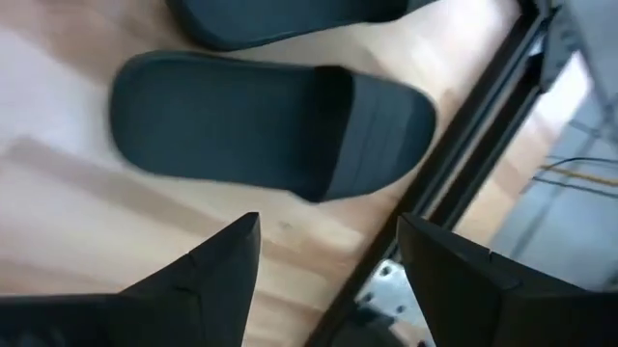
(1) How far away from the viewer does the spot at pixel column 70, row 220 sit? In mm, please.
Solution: Approx. 196 millimetres
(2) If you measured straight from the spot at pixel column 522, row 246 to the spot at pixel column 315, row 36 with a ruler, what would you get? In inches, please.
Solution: Approx. 98.0 inches
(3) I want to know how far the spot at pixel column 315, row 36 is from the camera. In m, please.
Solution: Approx. 0.230 metres
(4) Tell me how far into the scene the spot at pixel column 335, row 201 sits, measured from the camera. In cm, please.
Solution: Approx. 28.6 centimetres
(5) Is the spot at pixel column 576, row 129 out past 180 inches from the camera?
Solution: No
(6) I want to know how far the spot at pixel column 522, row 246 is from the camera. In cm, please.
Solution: Approx. 214.3 centimetres
